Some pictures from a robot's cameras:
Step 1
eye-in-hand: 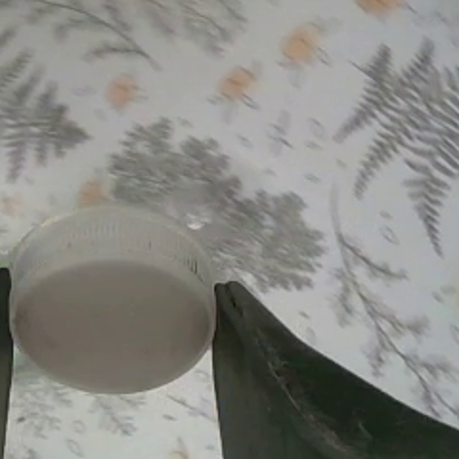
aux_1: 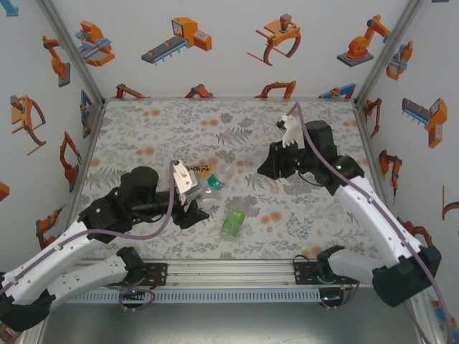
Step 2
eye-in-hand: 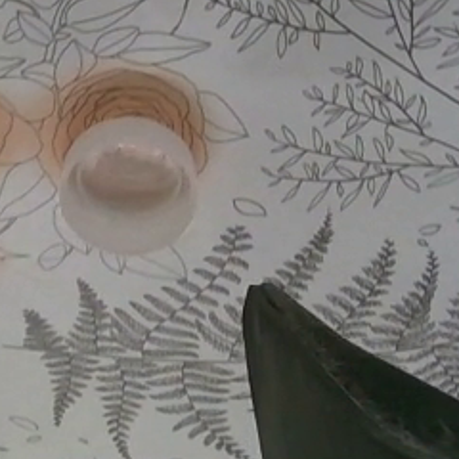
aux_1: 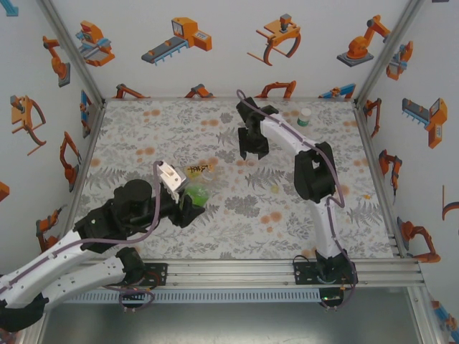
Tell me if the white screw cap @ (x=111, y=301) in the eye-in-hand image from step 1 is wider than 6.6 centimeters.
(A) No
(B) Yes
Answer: A
